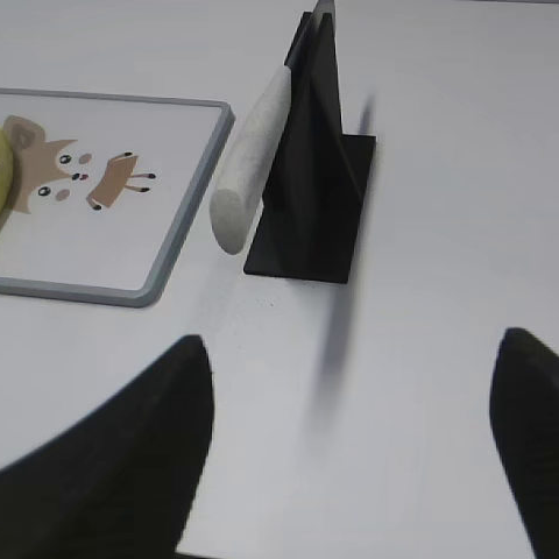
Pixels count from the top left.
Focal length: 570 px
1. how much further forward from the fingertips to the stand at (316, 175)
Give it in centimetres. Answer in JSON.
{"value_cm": 30.5}
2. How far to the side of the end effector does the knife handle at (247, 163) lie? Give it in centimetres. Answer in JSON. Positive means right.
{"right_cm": -5.0}
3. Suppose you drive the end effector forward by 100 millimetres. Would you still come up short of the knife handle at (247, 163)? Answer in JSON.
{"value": true}
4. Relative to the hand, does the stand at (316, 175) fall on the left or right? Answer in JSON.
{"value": "left"}
